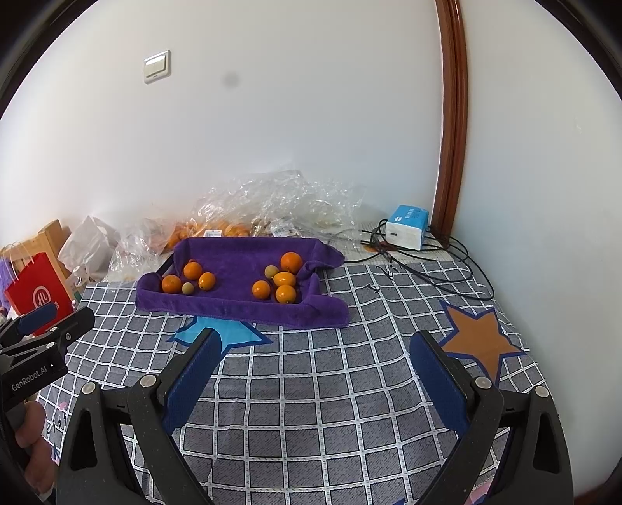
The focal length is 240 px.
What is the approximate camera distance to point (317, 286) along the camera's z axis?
38.3 centimetres

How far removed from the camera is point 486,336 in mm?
305

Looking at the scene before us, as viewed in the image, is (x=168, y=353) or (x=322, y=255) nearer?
(x=168, y=353)

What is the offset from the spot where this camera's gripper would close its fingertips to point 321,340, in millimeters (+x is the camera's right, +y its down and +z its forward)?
(7, 72, 204)

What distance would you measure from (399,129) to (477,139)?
213mm

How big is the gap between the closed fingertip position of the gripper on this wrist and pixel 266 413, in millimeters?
184

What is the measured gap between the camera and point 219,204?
572mm

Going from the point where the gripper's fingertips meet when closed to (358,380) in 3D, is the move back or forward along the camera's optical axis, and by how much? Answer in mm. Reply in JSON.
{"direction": "forward", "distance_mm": 144}

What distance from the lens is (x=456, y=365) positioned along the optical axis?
0.075 meters

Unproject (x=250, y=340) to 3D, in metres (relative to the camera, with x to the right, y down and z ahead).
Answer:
(-0.096, 0.112, 0.335)

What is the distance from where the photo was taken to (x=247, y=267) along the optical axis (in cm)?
47.7

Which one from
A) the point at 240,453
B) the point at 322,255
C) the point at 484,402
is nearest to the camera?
the point at 484,402

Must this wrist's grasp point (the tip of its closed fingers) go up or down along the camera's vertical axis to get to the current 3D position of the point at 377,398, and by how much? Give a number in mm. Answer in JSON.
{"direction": "down", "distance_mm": 124}

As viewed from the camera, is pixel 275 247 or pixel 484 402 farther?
pixel 275 247

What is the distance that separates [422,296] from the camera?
399 mm

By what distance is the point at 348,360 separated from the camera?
0.988ft

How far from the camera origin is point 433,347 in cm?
9.0

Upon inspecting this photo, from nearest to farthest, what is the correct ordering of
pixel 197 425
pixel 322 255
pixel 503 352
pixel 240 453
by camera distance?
pixel 240 453 < pixel 197 425 < pixel 503 352 < pixel 322 255

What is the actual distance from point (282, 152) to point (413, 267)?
0.420 meters

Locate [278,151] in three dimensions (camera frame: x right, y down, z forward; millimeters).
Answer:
(-94, -288, 560)

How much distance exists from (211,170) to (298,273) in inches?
15.52

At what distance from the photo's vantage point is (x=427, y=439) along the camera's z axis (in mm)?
195

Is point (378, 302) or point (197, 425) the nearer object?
point (197, 425)

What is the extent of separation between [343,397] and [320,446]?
0.068 m

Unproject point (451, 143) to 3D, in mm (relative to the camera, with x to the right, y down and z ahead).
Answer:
(367, -327, 515)

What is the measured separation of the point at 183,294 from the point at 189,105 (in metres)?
0.483

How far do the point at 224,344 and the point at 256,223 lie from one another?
0.331 meters
